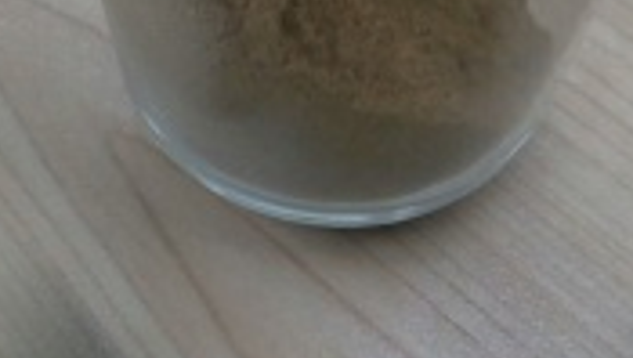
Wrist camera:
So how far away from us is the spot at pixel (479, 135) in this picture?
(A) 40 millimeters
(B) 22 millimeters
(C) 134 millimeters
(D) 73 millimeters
(D)
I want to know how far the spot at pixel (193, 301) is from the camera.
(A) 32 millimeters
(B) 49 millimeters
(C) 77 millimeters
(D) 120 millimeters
(C)
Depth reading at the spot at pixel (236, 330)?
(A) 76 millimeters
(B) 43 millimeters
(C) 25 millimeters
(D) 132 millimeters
(A)
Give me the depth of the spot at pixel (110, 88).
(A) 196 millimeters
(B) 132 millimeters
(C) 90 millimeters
(C)
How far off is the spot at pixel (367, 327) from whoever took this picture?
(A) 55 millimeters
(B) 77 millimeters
(B)
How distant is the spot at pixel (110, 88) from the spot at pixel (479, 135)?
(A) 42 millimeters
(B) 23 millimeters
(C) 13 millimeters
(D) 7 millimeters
(A)
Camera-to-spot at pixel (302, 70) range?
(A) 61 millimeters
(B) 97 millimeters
(A)
